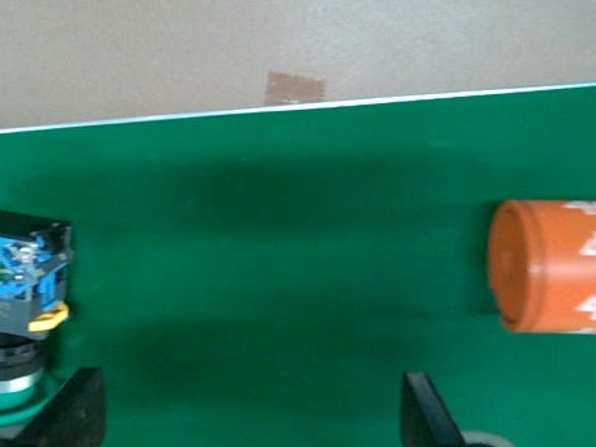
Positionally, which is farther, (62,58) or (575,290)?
(62,58)

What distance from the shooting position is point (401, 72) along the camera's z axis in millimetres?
244

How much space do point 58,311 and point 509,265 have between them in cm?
17.2

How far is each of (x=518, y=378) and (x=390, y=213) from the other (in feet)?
0.278

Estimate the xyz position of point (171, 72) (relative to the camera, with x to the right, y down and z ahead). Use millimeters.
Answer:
(-64, -77, 254)

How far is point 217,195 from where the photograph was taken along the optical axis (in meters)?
0.196

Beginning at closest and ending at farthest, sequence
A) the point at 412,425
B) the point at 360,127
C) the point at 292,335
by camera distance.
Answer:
1. the point at 412,425
2. the point at 360,127
3. the point at 292,335

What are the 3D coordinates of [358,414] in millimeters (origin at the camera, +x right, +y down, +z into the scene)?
(25, 80, 214)

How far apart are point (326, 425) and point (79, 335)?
112 millimetres

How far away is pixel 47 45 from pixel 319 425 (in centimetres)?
22.9

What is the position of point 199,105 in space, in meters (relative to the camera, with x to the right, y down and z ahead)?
(-0.051, -0.061, 0.257)

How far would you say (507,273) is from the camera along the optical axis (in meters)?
0.172

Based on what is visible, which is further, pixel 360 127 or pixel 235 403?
pixel 235 403

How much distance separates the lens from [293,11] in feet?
0.791

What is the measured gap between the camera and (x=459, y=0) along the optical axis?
23.3cm

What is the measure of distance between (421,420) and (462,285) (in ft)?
0.265

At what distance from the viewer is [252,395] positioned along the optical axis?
0.216 metres

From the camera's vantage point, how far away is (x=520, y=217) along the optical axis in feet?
0.530

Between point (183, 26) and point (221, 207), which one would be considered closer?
point (221, 207)

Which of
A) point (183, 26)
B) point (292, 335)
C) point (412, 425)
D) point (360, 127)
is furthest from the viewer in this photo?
point (183, 26)

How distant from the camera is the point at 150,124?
0.192 meters

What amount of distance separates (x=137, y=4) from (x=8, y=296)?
0.152 meters

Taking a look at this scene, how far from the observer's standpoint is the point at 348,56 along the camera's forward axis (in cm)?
24.5
